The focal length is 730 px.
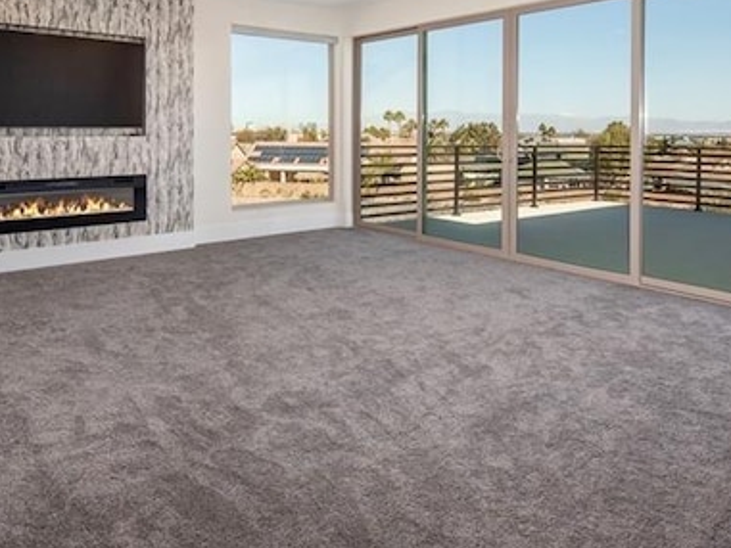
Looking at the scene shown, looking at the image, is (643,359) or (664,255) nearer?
(643,359)

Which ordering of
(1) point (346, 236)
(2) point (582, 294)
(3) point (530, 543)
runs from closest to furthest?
(3) point (530, 543) → (2) point (582, 294) → (1) point (346, 236)

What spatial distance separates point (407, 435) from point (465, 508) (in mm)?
585

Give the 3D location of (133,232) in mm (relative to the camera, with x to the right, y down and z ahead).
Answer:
(-2246, -404, 7068)

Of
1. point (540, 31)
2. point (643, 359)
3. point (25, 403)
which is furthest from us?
point (540, 31)

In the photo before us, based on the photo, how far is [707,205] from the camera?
528 cm

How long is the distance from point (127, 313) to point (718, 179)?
4.18 metres

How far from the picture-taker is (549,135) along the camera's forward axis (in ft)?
21.3

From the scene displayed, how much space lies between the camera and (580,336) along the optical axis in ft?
14.1

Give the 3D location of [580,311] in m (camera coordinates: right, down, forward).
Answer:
(1.42, 0.24, 4.89)

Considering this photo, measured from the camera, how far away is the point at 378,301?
5143mm

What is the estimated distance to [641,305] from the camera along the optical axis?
200 inches

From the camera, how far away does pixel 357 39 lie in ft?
27.9

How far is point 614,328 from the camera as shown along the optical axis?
4472 millimetres

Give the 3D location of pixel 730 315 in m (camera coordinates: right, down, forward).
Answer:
(2.38, 0.26, 4.82)

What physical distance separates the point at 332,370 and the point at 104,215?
4054mm

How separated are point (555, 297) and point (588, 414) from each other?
2254 millimetres

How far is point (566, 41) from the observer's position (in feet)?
20.2

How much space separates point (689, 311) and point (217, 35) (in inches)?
208

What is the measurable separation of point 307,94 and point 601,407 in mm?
6243

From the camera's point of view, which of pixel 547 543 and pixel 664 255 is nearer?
pixel 547 543

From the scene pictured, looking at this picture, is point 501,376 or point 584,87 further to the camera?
point 584,87

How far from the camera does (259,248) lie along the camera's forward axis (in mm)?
7370
